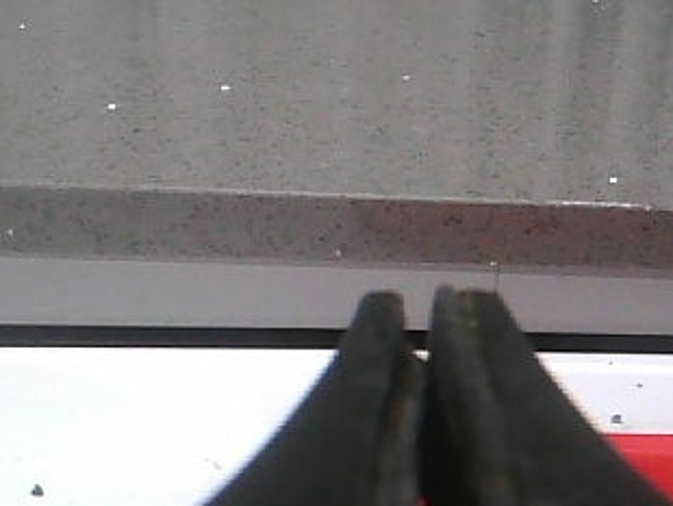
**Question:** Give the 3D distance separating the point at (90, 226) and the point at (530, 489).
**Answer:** 523 mm

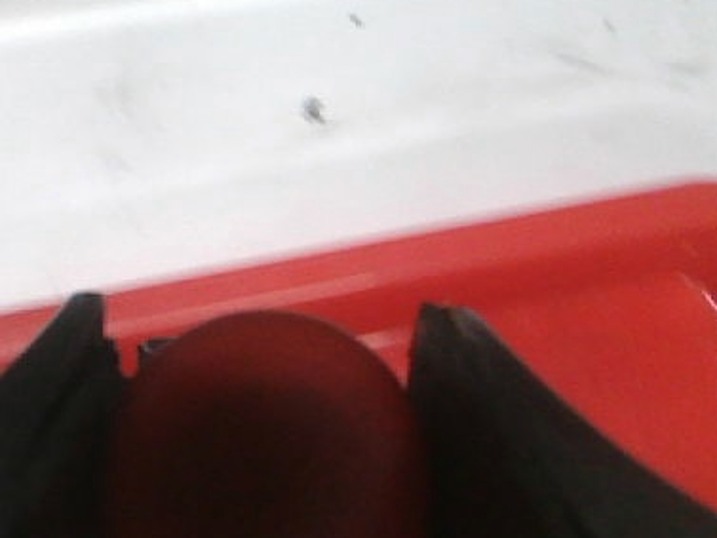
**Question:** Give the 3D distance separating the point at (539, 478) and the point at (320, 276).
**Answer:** 162 mm

